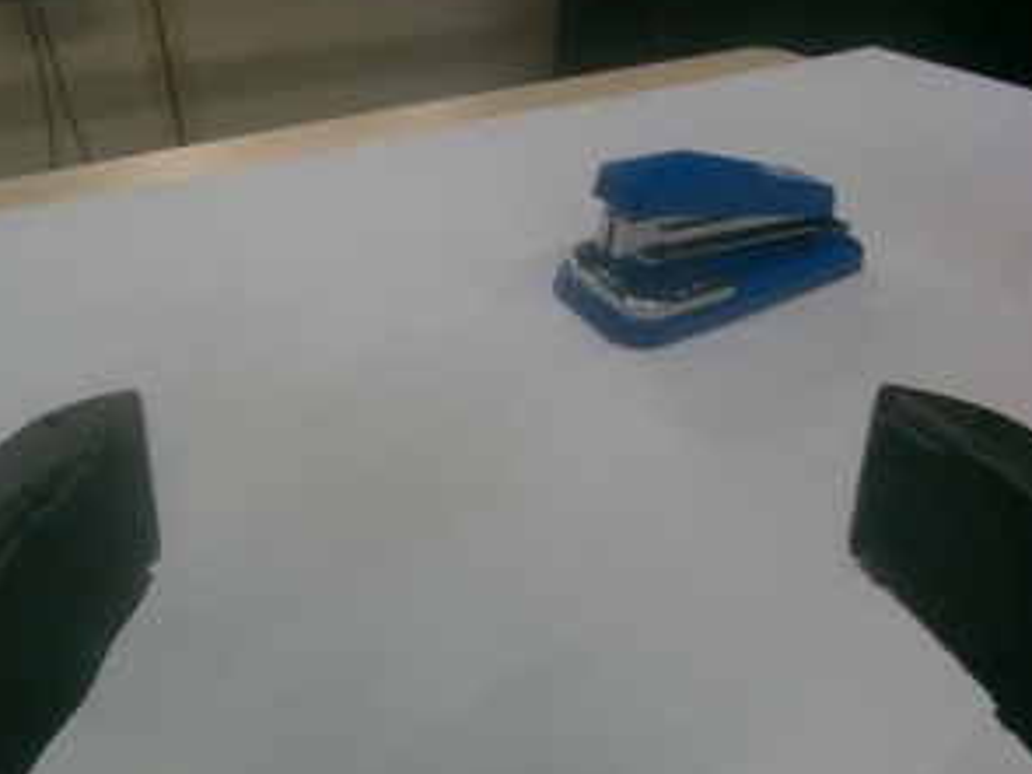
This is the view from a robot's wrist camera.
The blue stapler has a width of 6.7 cm.
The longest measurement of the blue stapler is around 11.6 cm.
